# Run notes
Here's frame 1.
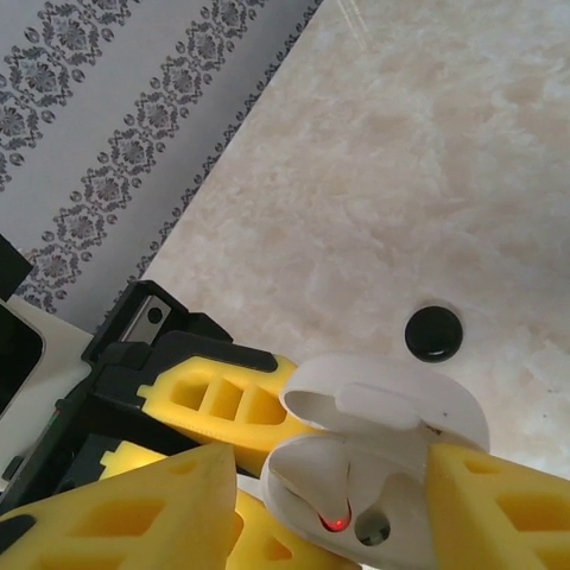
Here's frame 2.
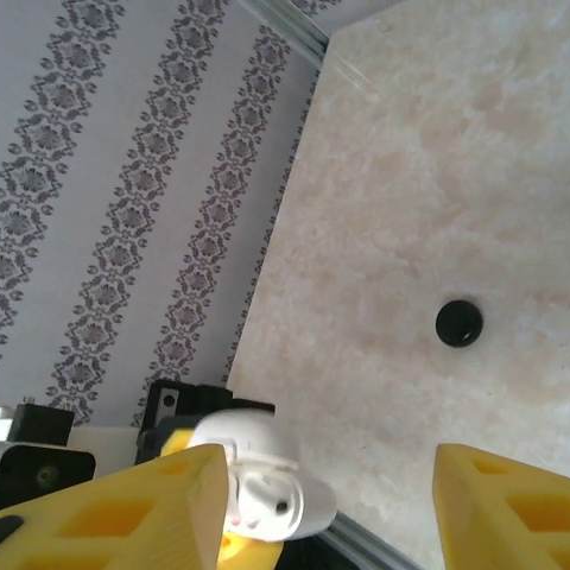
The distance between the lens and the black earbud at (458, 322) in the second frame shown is 46.7 centimeters.
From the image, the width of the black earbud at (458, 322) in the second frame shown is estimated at 4.8 centimeters.
